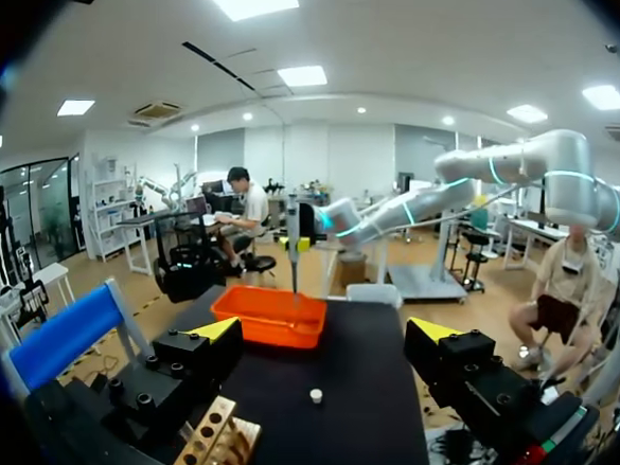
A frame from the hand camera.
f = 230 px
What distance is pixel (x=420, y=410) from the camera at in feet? 1.0
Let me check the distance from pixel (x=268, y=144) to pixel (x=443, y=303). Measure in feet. 16.6
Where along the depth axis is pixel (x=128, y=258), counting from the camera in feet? 8.4
